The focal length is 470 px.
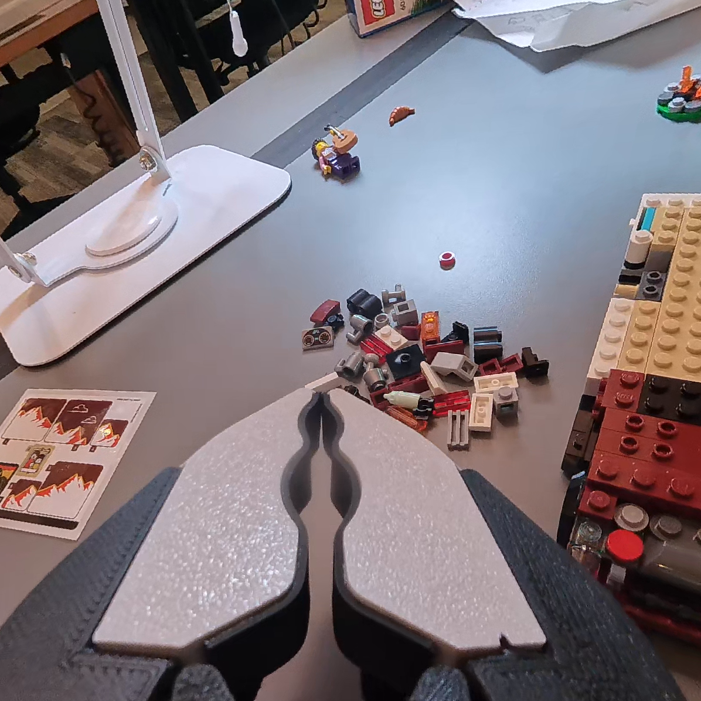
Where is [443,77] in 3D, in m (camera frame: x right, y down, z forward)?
(0.070, -0.206, 0.417)

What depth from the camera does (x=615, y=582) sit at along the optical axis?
0.379 ft

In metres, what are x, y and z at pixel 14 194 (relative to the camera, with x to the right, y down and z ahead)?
(-1.334, -0.590, 1.913)

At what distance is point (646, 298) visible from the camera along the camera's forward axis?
0.639 ft

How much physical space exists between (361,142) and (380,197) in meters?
0.081

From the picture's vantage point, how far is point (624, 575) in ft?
0.375

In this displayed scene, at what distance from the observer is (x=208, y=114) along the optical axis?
0.513 meters

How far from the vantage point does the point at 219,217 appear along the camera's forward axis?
0.349 meters

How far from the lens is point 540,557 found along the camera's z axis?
75 mm

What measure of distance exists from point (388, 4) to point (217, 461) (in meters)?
0.552

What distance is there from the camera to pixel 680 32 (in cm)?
36.1

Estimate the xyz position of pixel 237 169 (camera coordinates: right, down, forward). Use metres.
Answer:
(-0.091, -0.136, 0.395)

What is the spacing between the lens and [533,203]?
275 millimetres

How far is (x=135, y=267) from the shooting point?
13.05 inches

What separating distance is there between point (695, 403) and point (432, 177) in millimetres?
218

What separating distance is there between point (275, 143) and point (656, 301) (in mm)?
329
